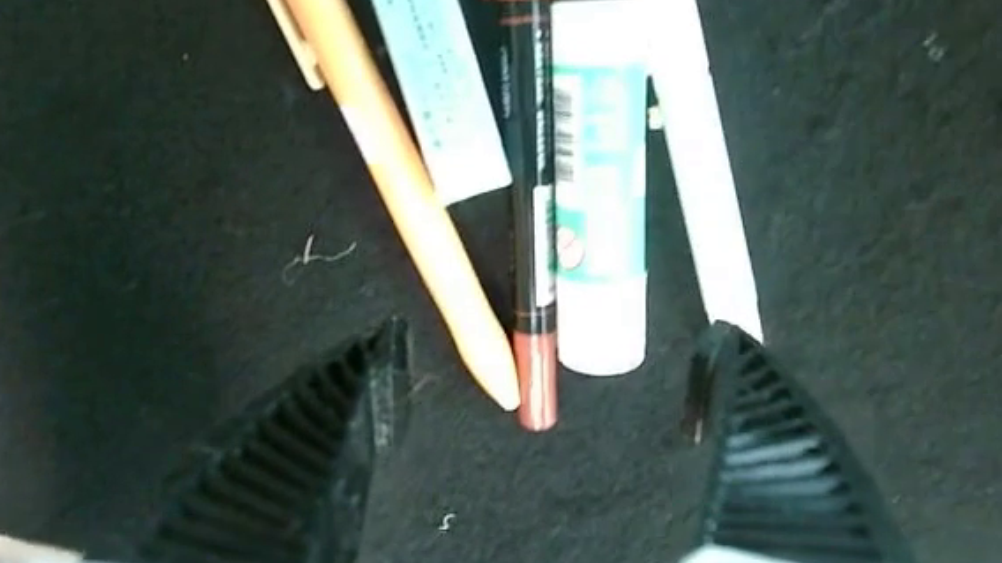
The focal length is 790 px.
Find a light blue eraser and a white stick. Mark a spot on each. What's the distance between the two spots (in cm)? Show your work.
Light blue eraser: at (427, 45), depth ≈ 17.5 cm
White stick: at (680, 64), depth ≈ 18.3 cm
Difference across the image ≈ 5.8 cm
Depth difference = 18.3 - 17.5 = 0.8 cm
Total distance = √(difference across the image² + depth difference²) = √(5.8² + 0.8²) = 5.9 cm
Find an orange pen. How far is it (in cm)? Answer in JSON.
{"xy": [353, 78], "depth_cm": 16.8}
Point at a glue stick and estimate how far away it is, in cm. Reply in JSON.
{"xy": [598, 212], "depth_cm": 17.6}
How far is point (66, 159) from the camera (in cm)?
17.2
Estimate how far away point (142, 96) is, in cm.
17.1
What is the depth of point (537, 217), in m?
0.18
